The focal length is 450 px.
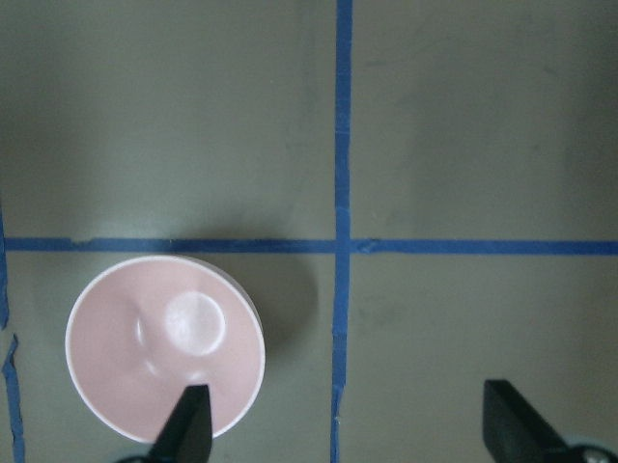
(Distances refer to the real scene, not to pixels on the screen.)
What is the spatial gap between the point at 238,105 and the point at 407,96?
0.110 metres

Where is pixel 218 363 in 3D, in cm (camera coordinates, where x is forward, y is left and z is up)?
(31.5, 6.4, -9.1)

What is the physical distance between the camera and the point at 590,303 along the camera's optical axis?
30.4 centimetres

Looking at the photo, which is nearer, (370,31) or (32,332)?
(370,31)

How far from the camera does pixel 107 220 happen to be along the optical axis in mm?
312

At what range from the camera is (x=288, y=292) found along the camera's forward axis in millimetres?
314

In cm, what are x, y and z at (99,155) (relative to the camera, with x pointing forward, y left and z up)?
(30.5, 14.3, 5.3)

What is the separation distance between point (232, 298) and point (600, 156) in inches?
10.17

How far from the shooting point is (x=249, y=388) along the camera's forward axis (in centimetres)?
27.6

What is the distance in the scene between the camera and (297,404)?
32.7 cm

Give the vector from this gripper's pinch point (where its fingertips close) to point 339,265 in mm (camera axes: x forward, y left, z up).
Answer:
(149, -8, 35)

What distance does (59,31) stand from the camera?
0.293 meters

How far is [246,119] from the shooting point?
296 millimetres

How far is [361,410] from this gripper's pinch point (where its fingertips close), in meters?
0.180

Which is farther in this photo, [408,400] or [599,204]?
[408,400]

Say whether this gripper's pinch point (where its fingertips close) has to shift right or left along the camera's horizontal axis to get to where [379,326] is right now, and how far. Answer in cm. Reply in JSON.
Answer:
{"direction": "right", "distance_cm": 3.6}

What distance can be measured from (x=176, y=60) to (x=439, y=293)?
0.235 m

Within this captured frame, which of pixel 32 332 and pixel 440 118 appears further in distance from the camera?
pixel 32 332

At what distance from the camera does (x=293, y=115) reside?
295 millimetres

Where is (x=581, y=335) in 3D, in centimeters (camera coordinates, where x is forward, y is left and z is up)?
(30.7, -18.7, -7.0)

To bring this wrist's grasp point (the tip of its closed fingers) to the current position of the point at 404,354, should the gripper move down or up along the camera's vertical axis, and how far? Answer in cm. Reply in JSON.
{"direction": "down", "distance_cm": 2.8}

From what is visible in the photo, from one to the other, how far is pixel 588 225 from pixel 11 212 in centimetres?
39.5

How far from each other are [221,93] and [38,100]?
0.125 meters

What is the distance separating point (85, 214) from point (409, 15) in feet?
0.832

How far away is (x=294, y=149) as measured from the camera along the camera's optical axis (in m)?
0.298
